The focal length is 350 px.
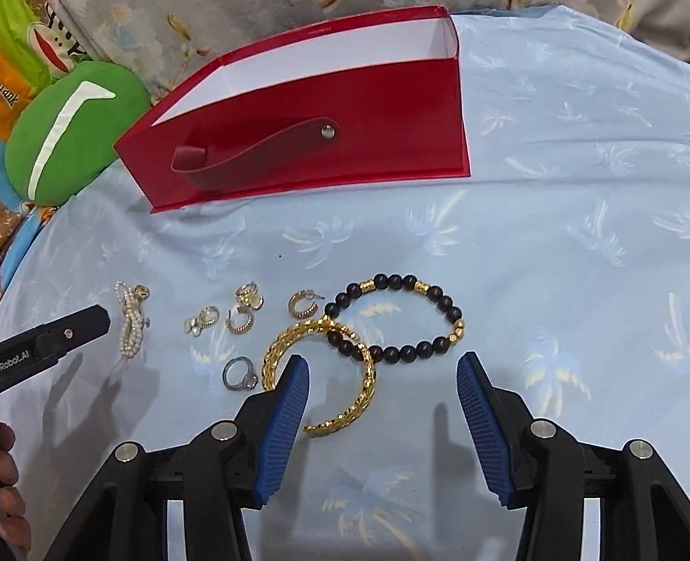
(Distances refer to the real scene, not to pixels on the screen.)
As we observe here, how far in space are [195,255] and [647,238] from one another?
0.329 meters

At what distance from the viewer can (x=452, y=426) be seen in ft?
0.452

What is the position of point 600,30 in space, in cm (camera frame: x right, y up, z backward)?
(38.6, 39.8, -32.5)

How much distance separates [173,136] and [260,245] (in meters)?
0.132

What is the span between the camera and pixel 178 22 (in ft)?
1.507

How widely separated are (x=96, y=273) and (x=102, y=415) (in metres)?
0.179

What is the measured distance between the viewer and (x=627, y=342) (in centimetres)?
13.0

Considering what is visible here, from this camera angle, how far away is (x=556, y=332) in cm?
14.8

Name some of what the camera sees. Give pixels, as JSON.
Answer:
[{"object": "silver ring", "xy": [239, 376]}, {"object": "gold bangle", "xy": [325, 376]}]

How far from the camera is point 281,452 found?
0.086m

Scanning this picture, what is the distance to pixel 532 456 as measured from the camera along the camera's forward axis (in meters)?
0.066

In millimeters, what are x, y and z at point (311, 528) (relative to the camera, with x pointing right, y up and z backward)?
(-18, -107, -124)

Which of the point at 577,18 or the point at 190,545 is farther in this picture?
the point at 577,18

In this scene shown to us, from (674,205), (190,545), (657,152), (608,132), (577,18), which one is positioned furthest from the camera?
(577,18)

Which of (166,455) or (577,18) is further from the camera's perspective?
(577,18)

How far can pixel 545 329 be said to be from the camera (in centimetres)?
15.1

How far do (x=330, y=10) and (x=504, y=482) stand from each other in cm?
64.3

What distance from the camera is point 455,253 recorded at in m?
0.196
